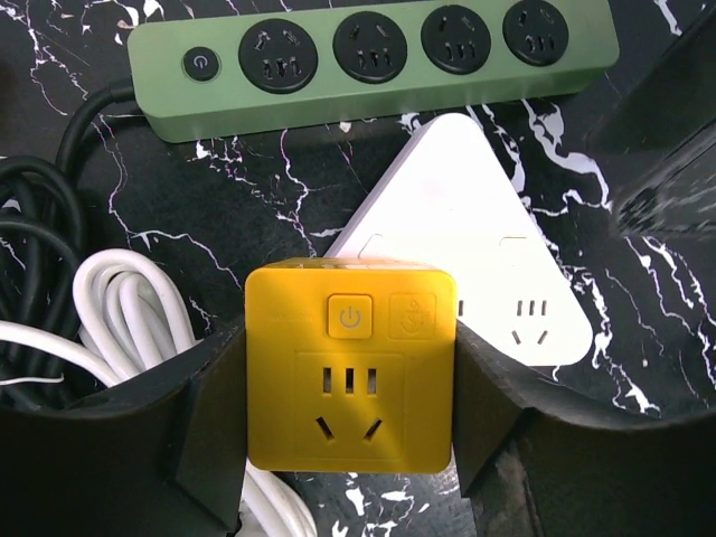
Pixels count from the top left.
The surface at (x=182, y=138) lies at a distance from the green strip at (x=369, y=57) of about 10.0 cm.
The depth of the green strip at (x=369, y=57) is 20.8 cm.
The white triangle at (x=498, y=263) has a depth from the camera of 19.8 cm.
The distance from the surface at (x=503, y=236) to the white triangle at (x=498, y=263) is 1.2 cm.
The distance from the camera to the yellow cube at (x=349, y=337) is 11.9 cm.
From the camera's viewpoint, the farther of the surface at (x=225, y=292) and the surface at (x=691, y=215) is the surface at (x=225, y=292).
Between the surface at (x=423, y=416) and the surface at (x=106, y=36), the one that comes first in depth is the surface at (x=423, y=416).
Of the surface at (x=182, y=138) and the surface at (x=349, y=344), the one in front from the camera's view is the surface at (x=349, y=344).
